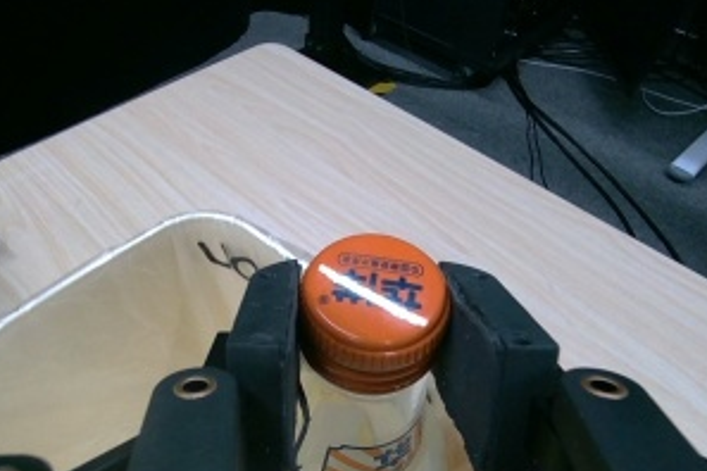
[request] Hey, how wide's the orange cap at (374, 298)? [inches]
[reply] 1.0 inches
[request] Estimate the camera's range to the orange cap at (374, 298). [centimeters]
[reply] 9.1 centimeters
